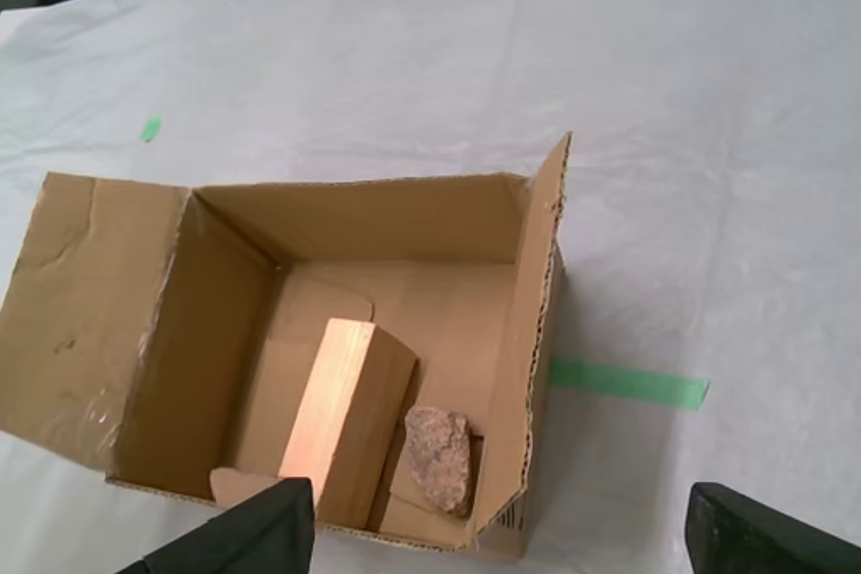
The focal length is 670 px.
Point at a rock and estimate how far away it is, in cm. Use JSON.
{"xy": [438, 435], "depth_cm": 39.9}
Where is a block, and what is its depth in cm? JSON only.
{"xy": [351, 406], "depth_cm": 38.8}
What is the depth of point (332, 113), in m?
0.565
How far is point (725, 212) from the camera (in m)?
0.419
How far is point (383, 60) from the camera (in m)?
0.565
